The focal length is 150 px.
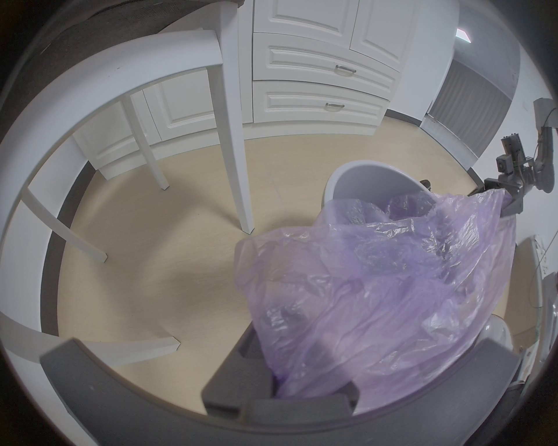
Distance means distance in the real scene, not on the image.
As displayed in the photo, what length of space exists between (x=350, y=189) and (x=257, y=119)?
1.882 feet

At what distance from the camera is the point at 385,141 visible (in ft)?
2.687

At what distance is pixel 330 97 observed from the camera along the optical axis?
1.806 feet

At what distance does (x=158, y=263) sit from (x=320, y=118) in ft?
2.890

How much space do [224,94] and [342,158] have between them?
62.6cm

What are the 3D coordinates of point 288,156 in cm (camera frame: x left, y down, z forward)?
(-3.8, -27.6, 59.0)

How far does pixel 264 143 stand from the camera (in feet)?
2.086

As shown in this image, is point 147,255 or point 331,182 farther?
point 147,255

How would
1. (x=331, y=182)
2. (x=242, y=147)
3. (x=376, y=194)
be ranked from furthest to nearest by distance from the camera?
(x=376, y=194) → (x=242, y=147) → (x=331, y=182)

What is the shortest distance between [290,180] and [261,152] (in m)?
0.203

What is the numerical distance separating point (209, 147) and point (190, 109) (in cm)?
19.3

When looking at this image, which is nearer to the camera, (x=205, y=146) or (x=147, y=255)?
(x=147, y=255)

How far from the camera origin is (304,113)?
59.9 cm

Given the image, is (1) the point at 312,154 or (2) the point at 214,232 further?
(1) the point at 312,154

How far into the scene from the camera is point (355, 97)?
564 mm

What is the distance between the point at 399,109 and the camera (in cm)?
116.1

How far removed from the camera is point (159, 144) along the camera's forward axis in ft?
1.625

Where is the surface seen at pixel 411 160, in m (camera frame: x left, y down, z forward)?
(-0.873, -0.412, 0.738)

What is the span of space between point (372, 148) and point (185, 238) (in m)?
0.985

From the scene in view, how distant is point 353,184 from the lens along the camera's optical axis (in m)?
0.211

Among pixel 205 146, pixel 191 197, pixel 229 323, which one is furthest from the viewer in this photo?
pixel 205 146

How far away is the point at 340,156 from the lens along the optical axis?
62.6 cm

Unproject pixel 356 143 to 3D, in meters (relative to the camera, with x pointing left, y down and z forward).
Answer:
(-0.435, -0.449, 0.723)
